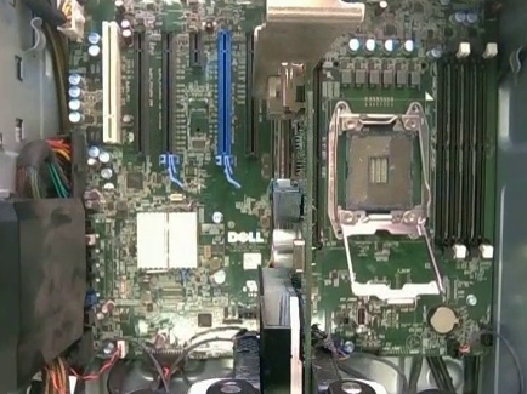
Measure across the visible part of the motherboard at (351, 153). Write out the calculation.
Actual span ≈ 30.3 cm
Edge pixels: (88, 153), (494, 153)
Apparent span = 494 − 88 = 406 px
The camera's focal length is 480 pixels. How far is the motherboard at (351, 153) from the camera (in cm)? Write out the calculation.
Distance = focal length × actual span / apparent span = 480 × 30.3 / 406 = 35.8 cm
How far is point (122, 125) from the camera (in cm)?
35.1
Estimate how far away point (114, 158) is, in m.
0.353
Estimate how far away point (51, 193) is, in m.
0.313
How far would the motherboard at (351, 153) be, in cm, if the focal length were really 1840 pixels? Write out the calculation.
Distance = focal length × actual span / apparent span = 1840 × 30.3 / 406 = 137.3 cm
